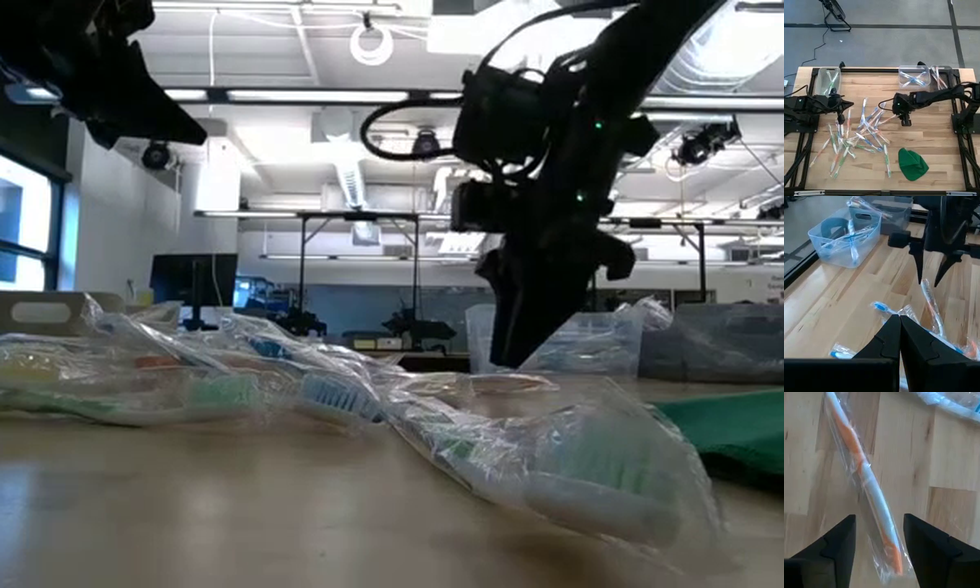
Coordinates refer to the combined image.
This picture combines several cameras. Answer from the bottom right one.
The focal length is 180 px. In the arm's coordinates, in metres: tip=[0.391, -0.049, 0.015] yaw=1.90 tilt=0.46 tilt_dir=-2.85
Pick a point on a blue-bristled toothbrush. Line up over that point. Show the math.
Blue-bristled toothbrush: at (971, 408)
Going straight down, the gripper lands at: (879, 517)
Gap right in the image ≈ 0.068 m
Gap up in the image ≈ 0.081 m
Image right, in the arm's axes = (cos(yaw), sin(yaw)) = (cos(1.90), sin(1.90)) = (-0.323, 0.946)
Image up, in the arm's axes = (-sin(yaw), cos(yaw)) = (-0.946, -0.323)
Move = gap right · image right + gap up · image up = 0.068 · (-0.323, 0.946) + 0.081 · (-0.946, -0.323) = (-0.099, 0.038) m
Target = tip + move = (0.391, -0.049) + (-0.099, 0.038) = (0.292, -0.011) m
Length of the move = √((-0.099)² + 0.038²) = 0.106 m
Lined up already (within 0.02 m)? 0.106 ≥ 0.02, so no
